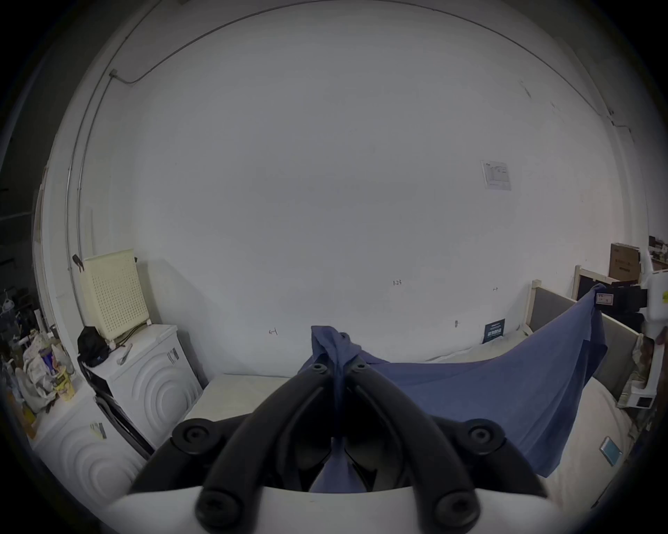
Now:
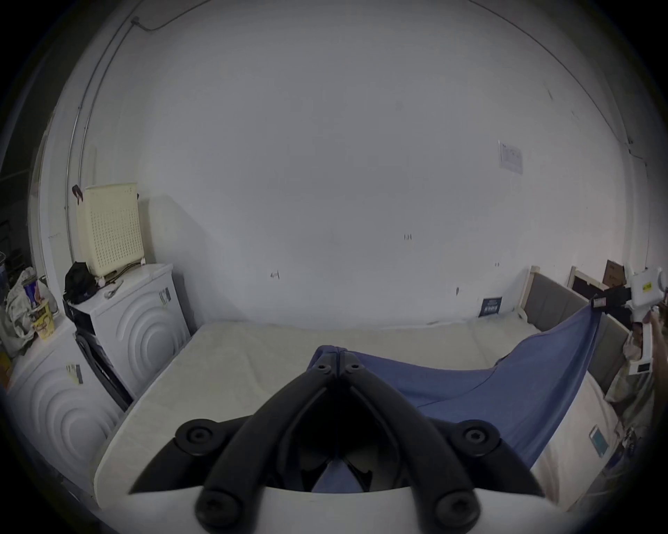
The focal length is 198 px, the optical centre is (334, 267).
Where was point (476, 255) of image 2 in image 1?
[471, 285]
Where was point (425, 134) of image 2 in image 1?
[400, 171]
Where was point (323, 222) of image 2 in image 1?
[309, 280]
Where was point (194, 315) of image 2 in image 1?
[203, 369]
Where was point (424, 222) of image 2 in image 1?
[410, 264]
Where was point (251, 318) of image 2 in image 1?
[256, 371]
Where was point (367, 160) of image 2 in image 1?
[344, 212]
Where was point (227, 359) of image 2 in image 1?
[235, 414]
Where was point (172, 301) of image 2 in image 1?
[180, 359]
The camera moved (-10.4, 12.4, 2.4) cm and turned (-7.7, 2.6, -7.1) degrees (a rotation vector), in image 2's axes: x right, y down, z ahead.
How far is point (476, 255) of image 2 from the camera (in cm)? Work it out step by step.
In image 1: (471, 285)
Lens distortion: too large to triangulate
Estimated depth ≈ 90.2 cm
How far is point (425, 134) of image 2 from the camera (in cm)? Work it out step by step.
In image 1: (400, 171)
Lens distortion: too large to triangulate
Estimated depth ≈ 73.2 cm
